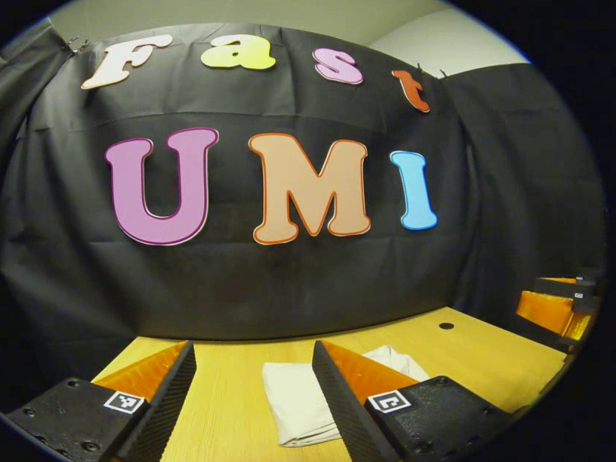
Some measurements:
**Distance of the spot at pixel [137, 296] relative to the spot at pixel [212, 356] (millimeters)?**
266 millimeters.

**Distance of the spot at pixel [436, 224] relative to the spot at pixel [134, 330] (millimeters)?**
1012 millimeters.

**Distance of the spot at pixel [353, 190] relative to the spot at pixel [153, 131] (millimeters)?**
528 millimeters.

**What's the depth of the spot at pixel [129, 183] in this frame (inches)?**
16.5 inches.

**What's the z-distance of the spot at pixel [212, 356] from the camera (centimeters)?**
48.0 centimeters.

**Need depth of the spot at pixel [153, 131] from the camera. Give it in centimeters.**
42.6 centimeters.

